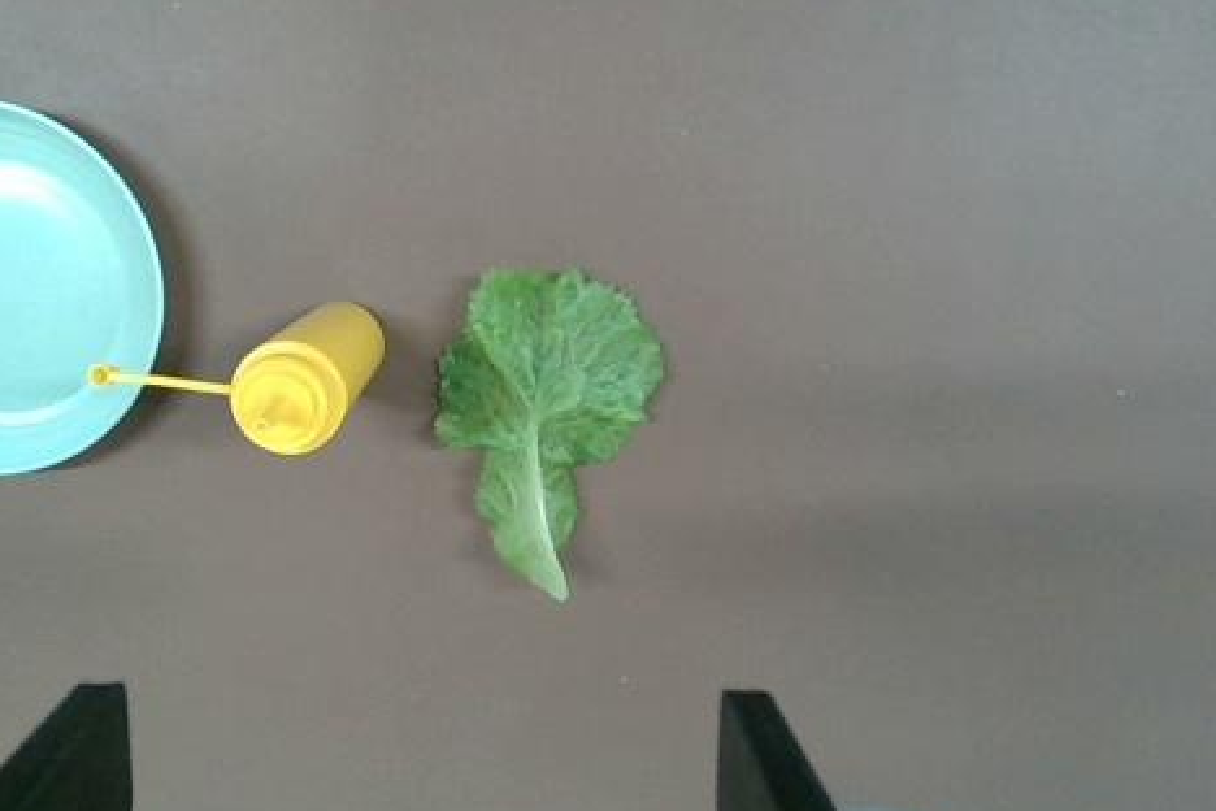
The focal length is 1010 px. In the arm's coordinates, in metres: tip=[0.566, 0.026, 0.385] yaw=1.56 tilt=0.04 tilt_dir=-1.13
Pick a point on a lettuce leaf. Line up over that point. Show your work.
Lettuce leaf: at (554, 367)
Going straight down, the gripper lands at: (498, 367)
Offset right in the image ≈ 0.029 m
Offset up in the image ≈ -0.001 m
Image right, in the arm's axes = (cos(yaw), sin(yaw)) = (cos(1.56), sin(1.56)) = (0.011, 1.000)
Image up, in the arm's axes = (-sin(yaw), cos(yaw)) = (-1.000, 0.011)
Move = offset right × image right + offset up × image up = 0.029 × (0.011, 1.000) + (-0.001) × (-1.000, 0.011) = (0.001, 0.029) m
Target = tip + move = (0.566, 0.026) + (0.001, 0.029) = (0.567, 0.055) m
Distance to move = √(0.001² + 0.029²) = 0.029 m
Lined up already (within 0.02 m)? 0.029 ≥ 0.02, so no
